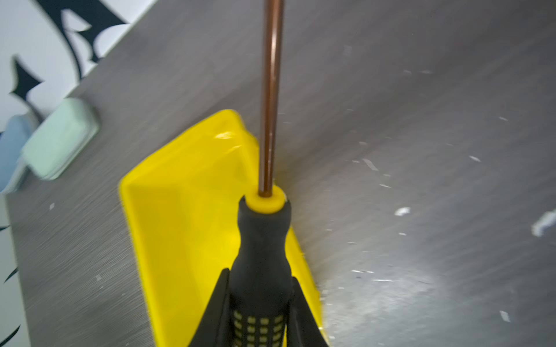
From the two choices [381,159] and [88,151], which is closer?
[381,159]

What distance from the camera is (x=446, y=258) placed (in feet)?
0.641

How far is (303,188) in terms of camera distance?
24.7 cm

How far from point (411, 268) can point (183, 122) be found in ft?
1.176

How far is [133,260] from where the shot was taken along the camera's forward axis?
0.344 metres

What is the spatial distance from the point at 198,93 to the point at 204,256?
0.769ft

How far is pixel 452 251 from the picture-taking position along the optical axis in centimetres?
19.4

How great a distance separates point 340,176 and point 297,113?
94mm

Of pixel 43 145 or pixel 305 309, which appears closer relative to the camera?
pixel 305 309

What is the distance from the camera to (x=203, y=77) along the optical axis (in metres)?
0.312

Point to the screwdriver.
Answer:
(261, 241)

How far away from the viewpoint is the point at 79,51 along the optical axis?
401 millimetres

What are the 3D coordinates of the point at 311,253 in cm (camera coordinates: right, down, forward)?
(4.8, 9.1, 23.9)

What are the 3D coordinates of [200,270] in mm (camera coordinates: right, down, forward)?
(-98, 123, 267)

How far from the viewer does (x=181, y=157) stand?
234 millimetres

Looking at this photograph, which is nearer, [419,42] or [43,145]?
[419,42]

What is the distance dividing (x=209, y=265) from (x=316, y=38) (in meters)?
0.316

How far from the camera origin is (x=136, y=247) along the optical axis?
8.87 inches
